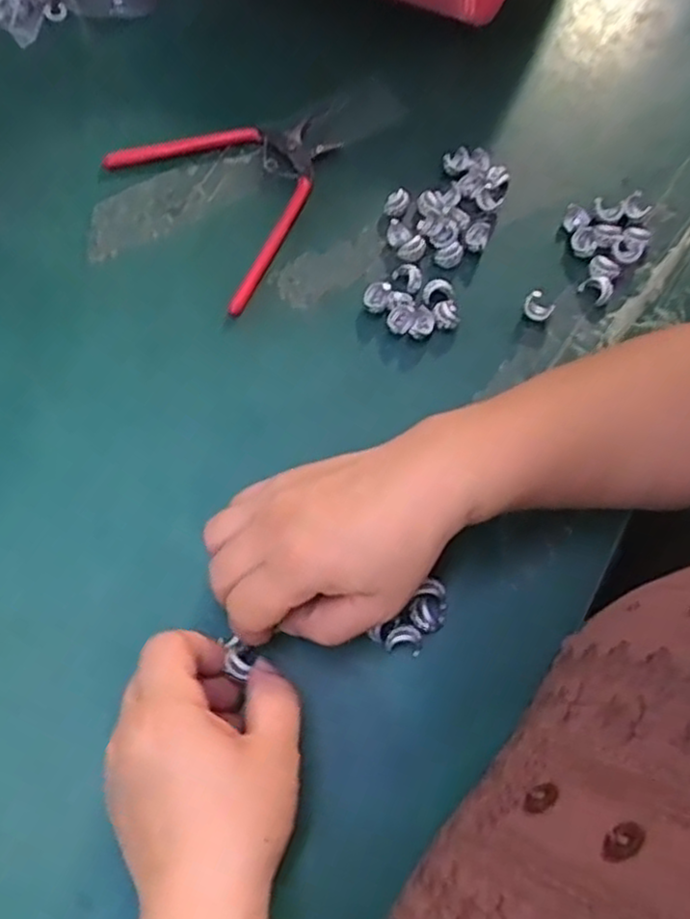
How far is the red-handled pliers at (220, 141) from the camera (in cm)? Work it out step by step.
Opposite edges: (106, 154), (241, 313)
Physical span parallel to the image plane ≈ 13.2 cm
Span in pixels = √((241 - 106)² + (313 - 154)²) = 209 px
Focal length ≈ 740 px
Distance = focal length × physical span / span in pixels = 740 × 13.2 / 209 = 46.7 cm
